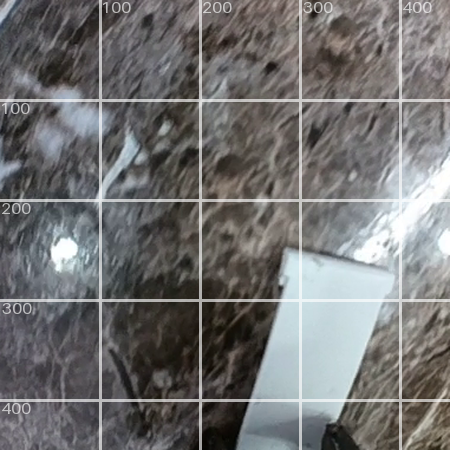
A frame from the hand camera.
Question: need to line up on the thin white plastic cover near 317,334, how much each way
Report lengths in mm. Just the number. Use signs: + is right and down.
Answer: (9, -28)

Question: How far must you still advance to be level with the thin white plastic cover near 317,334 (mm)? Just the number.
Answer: 11

